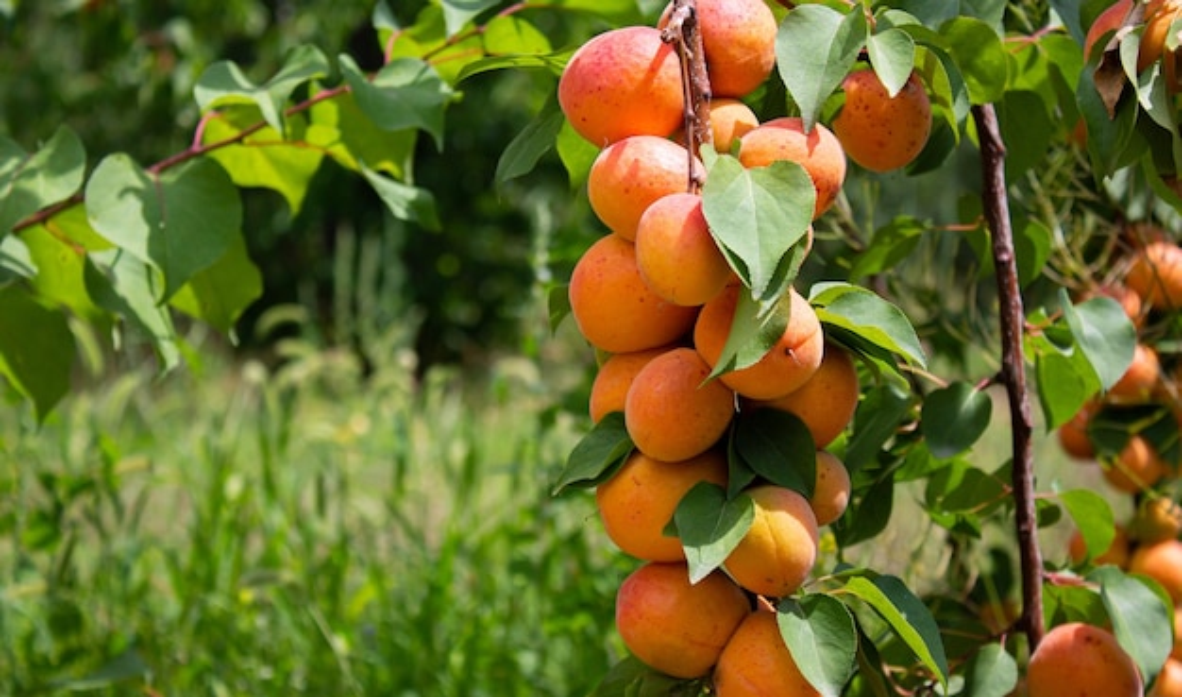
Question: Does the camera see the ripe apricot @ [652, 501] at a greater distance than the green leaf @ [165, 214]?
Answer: Nope

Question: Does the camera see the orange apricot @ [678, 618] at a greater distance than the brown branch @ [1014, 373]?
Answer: Nope

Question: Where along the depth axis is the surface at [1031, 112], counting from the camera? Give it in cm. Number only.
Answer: 86.1

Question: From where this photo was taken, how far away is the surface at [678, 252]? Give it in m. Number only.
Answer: 0.661

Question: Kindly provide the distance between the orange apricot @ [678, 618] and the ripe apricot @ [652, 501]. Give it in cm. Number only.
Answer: 3.9

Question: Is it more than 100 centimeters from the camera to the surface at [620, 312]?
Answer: Nope

